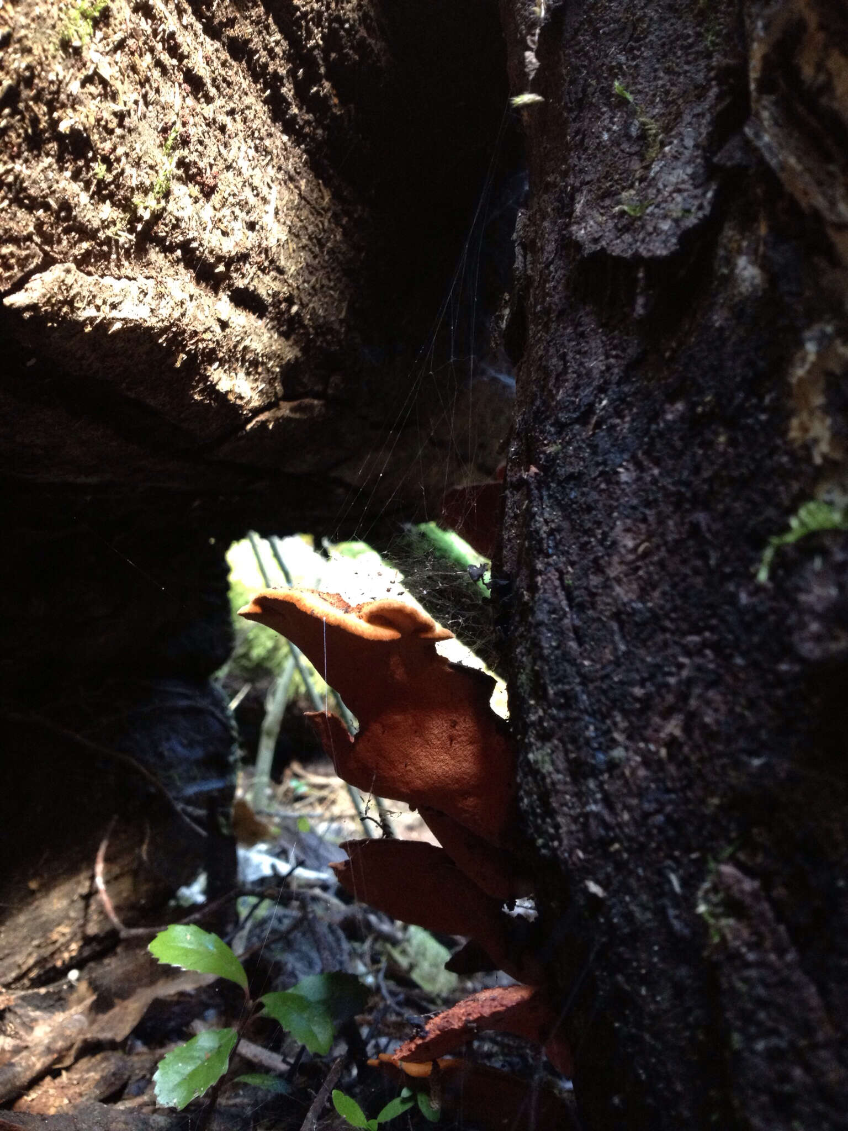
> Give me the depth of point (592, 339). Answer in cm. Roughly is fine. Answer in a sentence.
That's 19 cm.
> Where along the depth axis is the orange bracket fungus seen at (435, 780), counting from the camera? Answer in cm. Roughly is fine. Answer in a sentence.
It's 20 cm away.
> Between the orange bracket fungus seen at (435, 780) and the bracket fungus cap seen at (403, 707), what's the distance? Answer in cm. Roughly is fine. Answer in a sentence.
They're about 2 cm apart.
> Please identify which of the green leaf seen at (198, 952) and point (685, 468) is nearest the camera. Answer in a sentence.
Pretty sure it's point (685, 468).
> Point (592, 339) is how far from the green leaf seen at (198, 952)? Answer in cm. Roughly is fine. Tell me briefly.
Somewhere around 22 cm.
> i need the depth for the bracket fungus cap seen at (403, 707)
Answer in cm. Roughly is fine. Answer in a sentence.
Its depth is about 19 cm.
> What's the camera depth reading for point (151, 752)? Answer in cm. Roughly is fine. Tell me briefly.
Somewhere near 38 cm.
